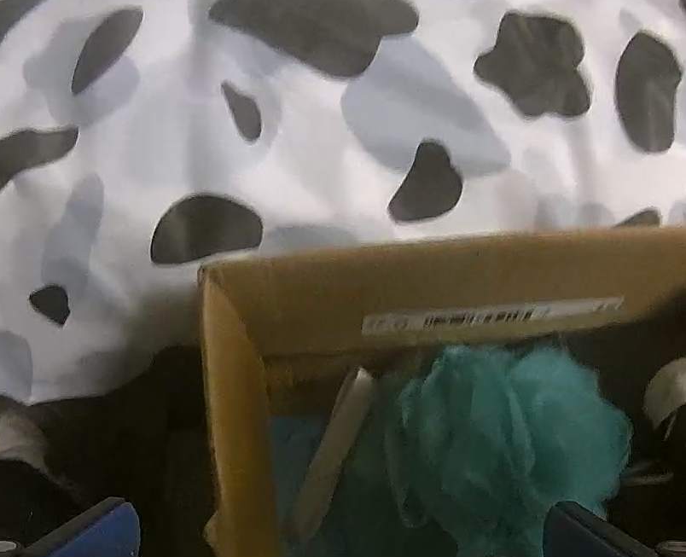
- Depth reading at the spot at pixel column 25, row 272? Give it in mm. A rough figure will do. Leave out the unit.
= 274
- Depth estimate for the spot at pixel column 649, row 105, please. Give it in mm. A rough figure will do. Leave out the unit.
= 306
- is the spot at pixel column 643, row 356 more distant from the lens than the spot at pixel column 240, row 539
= yes
